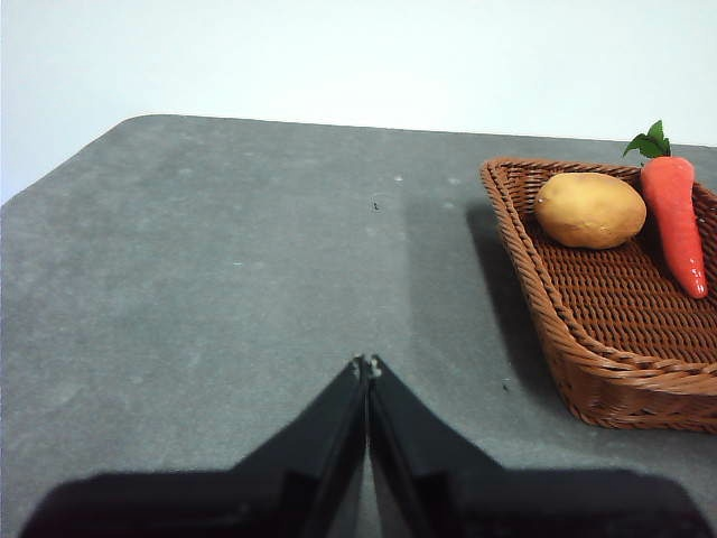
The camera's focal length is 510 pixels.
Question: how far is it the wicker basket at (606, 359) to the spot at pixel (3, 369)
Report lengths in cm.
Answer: Approx. 31.3 centimetres.

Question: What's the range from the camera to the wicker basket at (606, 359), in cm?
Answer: Approx. 23.3 centimetres.

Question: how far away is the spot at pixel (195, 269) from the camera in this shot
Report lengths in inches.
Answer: Approx. 14.9 inches.

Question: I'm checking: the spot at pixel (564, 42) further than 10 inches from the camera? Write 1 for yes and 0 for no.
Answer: 1

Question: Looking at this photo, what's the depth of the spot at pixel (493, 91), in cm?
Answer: Approx. 69.0 centimetres.

